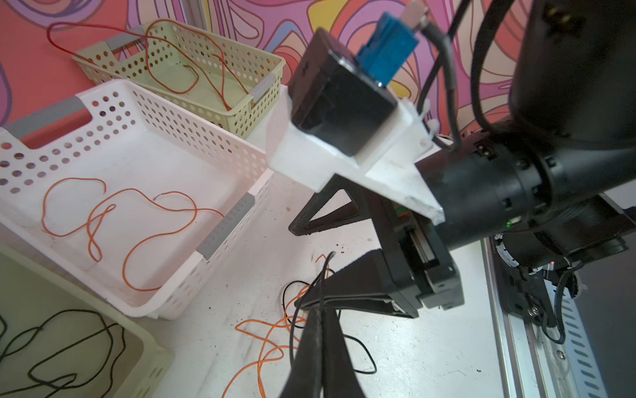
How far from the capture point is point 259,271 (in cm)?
29.6

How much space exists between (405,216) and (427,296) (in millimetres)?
40

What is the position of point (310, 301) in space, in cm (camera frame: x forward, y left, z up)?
(14.4, 0.6, -6.4)

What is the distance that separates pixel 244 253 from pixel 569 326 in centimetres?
46.8

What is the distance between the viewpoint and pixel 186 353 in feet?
0.78

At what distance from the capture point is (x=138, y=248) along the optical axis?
28.6 centimetres

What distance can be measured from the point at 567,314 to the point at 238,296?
1.539 ft

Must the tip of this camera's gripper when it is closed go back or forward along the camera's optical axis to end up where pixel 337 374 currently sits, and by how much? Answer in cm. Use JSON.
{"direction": "back", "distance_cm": 3.3}

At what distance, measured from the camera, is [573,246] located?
25.9 cm

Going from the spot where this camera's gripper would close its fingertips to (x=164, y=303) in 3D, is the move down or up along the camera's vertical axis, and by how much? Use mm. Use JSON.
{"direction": "down", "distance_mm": 45}

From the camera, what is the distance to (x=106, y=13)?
39.9 centimetres

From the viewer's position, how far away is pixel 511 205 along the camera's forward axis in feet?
0.38

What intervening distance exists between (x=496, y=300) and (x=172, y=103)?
546mm

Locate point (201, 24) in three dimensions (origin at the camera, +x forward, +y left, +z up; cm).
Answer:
(56.6, 30.3, 40.6)

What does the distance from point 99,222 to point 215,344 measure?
0.726 ft

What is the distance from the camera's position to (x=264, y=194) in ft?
1.06

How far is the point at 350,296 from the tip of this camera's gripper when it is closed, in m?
0.04

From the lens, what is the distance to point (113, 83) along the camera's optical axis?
0.33m

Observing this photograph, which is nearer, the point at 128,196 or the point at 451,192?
the point at 451,192

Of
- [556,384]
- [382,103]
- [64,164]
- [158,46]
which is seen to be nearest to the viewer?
[382,103]

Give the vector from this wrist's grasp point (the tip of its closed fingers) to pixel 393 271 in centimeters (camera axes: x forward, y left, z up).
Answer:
(1.4, -3.6, 1.6)

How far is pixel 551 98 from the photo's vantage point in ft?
0.28

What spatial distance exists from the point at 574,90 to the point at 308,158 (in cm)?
9.7

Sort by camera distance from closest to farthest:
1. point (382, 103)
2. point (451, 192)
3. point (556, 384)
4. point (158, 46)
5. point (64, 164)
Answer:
point (382, 103) < point (451, 192) < point (556, 384) < point (64, 164) < point (158, 46)

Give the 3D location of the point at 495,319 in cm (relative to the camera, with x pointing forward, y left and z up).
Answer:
(30.7, -24.3, -16.0)

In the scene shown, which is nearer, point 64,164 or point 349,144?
point 349,144

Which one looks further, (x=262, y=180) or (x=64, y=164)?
(x=64, y=164)
